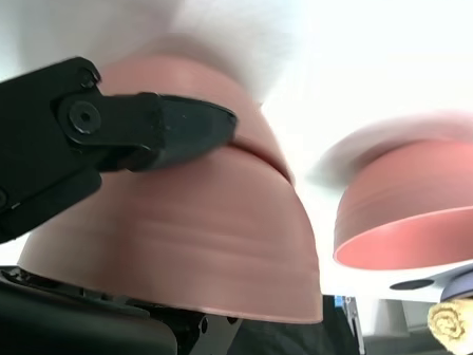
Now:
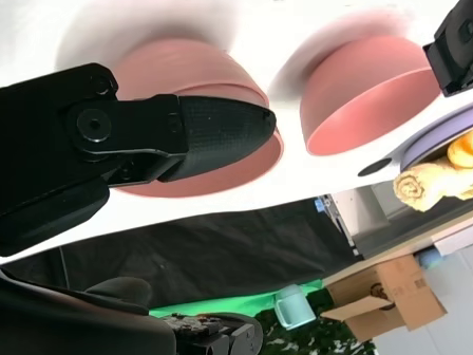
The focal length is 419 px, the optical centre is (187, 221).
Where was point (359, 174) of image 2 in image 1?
[391, 287]
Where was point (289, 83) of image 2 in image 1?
[335, 169]
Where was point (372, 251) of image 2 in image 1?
out of view
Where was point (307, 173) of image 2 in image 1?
[332, 270]
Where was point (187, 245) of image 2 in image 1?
hidden
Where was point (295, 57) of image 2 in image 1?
[350, 139]
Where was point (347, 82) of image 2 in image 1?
[411, 192]
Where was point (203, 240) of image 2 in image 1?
hidden
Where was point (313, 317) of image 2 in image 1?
out of view
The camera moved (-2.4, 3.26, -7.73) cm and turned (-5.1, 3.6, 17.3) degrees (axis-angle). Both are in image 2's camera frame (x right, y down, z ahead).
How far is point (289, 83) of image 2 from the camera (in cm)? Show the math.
In image 1: (335, 169)
Lens distortion: small
Corrected for the turn = (335, 169) rotated by (5.1, -3.6, -17.3) degrees = (281, 94)
Parallax in y = 94 − 83 = 11 px
Pixels from centre = 94 − 221 = -127 px
Depth = (focal length × move down − pixels from centre × move ahead) / parallax = (419 × 3.26 − (-127) × (-7.73)) / 11 = (1365.94 − 981.71) / 11 = 384.23 / 11 = 34.9 cm
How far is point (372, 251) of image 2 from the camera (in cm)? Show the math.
In image 1: out of view, so can't triangulate
Depth by eye ≈ 182.1 cm
